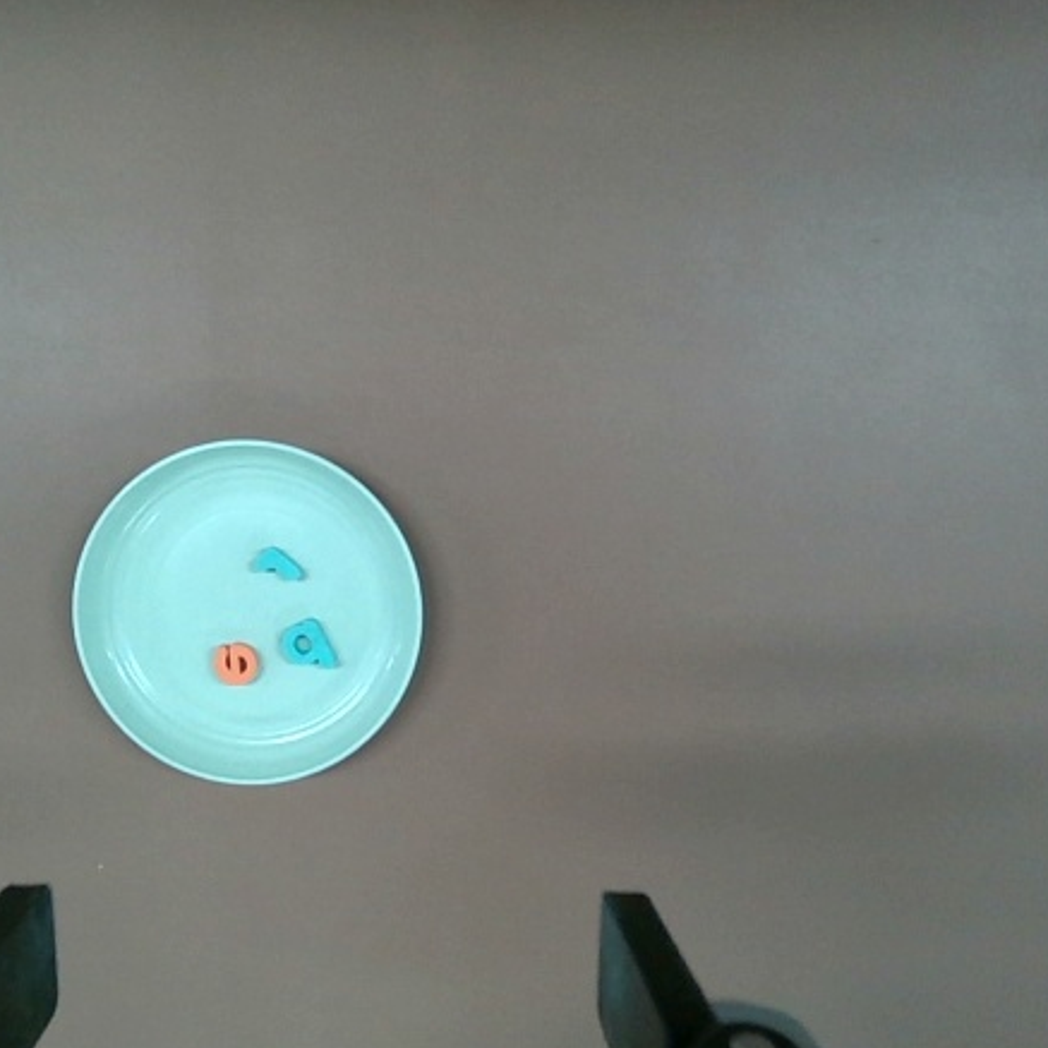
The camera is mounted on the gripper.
(1) Looking at the picture, what's the actual width of the blue plate? Roughly is fine. Tell me briefly.
Solution: Somewhere near 20 cm.
(2) Work out how far the blue plate is from the camera's viewpoint. Roughly is fine. Tell me briefly.
Solution: 54 cm.
